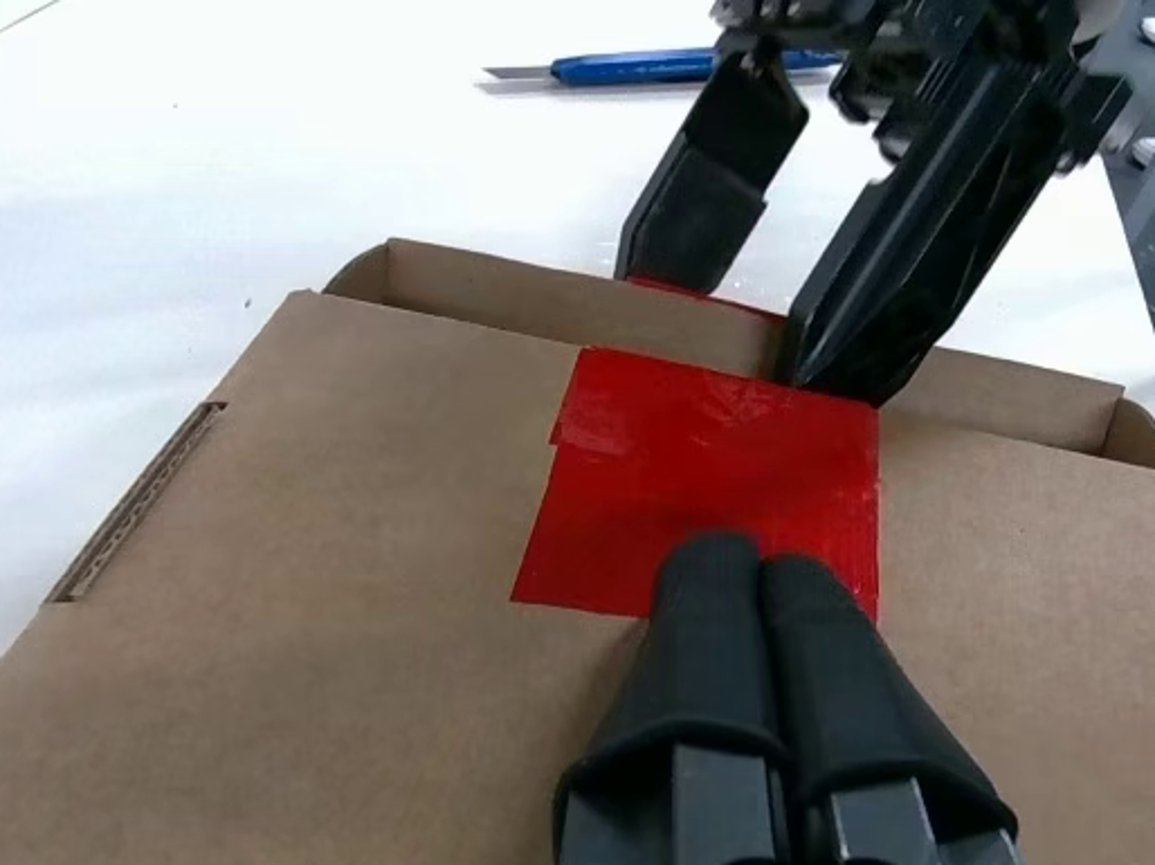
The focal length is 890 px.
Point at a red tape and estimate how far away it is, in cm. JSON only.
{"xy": [711, 481], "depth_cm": 12.4}
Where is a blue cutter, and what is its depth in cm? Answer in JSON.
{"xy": [641, 70], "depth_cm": 32.9}
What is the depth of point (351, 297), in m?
0.158
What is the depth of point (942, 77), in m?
0.144
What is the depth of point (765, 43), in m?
0.182
